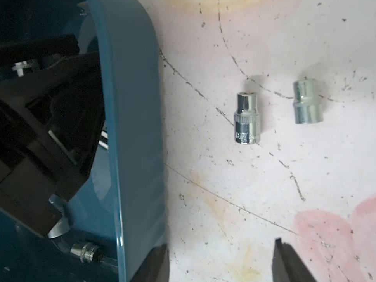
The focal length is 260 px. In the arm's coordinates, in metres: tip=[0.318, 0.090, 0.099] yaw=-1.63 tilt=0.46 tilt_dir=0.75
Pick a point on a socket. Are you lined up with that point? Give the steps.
Socket: pixel (247, 117)
Spot straight below the gripper: (262, 171)
Gap right in the image: about -0.007 m
Gap up in the image: about 0.037 m
Image right, in the arm's axes = (cos(yaw), sin(yaw)) = (cos(-1.63), sin(-1.63)) = (-0.059, -0.998)
Image up, in the arm's axes = (-sin(yaw), cos(yaw)) = (0.998, -0.059)
Move = gap right * image right + gap up * image up = -0.007 * (-0.059, -0.998) + 0.037 * (0.998, -0.059) = (0.037, 0.005) m
Target = tip + move = (0.318, 0.090) + (0.037, 0.005) = (0.355, 0.095) m
Distance to move = sqrt(0.037^2 + 0.005^2) = 0.037 m
Lined up (within 0.02 m)? 0.037 >= 0.02, so no
